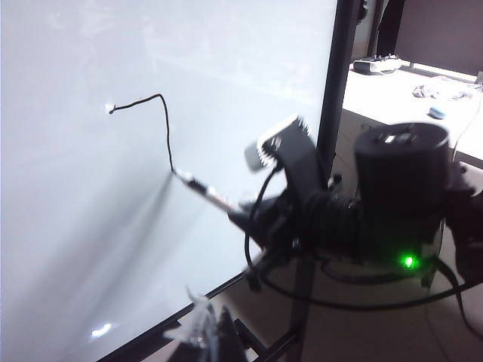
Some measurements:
Must the end effector translate rightward to align with the pen @ (201, 190)? Yes or no? no
By how much should the gripper move forward to bring its tips level with the pen @ (201, 190)? (in cm) 28.7
